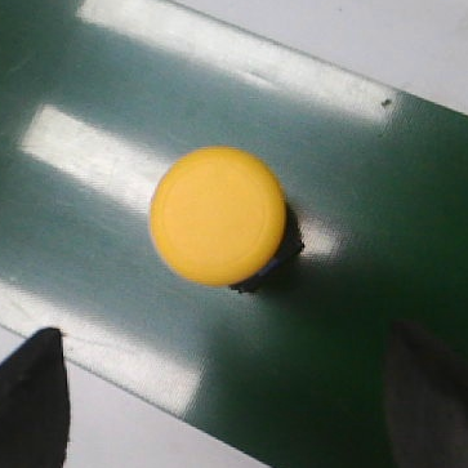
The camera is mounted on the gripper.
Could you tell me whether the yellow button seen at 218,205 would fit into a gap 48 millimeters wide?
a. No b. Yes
b.
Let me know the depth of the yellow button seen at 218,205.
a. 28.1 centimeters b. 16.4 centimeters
b.
